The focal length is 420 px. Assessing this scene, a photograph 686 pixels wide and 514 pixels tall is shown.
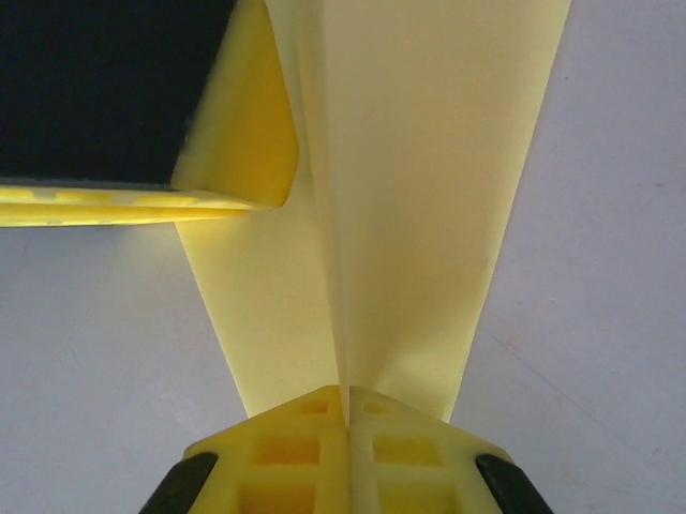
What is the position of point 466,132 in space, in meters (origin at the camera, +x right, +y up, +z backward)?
(0.032, 0.032, -0.107)

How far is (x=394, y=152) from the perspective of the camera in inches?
4.29

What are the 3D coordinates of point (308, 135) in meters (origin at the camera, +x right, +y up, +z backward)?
(-0.009, 0.033, -0.114)

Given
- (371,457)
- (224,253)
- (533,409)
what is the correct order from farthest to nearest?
(224,253) > (533,409) > (371,457)

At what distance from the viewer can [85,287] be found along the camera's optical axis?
0.121 meters

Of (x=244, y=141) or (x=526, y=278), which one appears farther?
(x=526, y=278)

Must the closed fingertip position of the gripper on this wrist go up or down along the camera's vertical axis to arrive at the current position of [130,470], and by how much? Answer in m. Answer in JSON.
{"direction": "down", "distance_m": 0.023}

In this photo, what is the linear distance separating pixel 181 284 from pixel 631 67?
0.128 metres

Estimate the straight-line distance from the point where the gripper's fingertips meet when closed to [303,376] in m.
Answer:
0.018

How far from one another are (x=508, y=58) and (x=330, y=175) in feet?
0.179

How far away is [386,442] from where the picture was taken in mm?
71

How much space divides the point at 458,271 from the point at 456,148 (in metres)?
0.031

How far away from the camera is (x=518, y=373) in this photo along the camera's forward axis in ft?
0.316

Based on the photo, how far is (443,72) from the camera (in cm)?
10.9

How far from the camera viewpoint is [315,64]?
116 millimetres

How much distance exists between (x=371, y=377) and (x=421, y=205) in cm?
4.5

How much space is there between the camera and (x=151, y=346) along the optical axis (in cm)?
11.4

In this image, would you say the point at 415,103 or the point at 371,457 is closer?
the point at 371,457

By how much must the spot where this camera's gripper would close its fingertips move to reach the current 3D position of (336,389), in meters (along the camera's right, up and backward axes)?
(-0.002, 0.006, 0.006)

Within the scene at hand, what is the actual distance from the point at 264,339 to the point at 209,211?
0.036 metres

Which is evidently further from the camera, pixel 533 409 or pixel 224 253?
pixel 224 253

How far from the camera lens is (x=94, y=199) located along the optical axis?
0.063 metres

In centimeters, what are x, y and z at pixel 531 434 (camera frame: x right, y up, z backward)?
(4.3, -4.0, -9.4)

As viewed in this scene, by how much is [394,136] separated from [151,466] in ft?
0.350

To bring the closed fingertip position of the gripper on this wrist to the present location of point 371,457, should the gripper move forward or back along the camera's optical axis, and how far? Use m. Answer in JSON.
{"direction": "back", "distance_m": 0.031}

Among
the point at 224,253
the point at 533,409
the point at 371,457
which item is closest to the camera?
the point at 371,457

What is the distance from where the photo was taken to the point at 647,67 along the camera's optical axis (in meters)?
0.102
